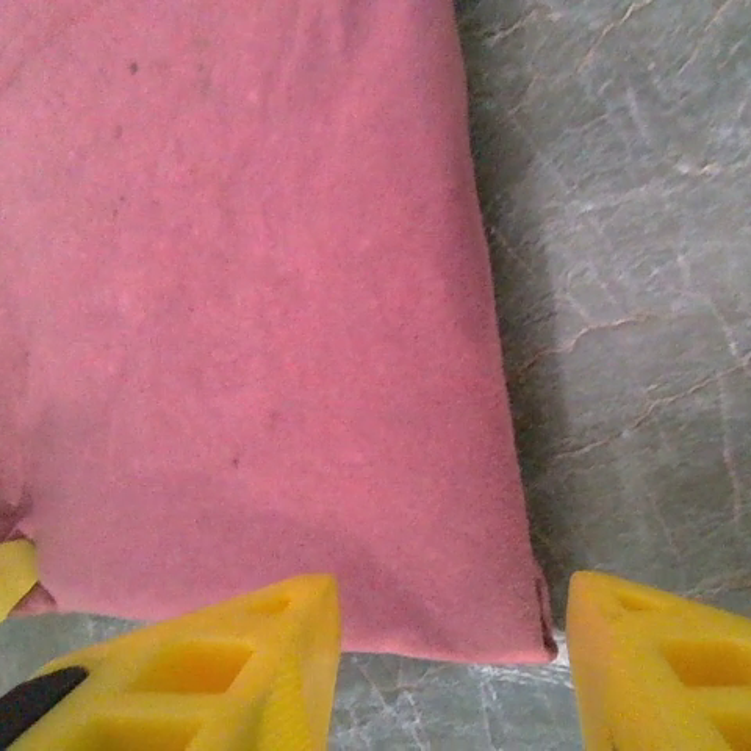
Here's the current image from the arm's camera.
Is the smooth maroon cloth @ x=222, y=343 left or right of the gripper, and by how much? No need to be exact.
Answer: 6 centimeters left
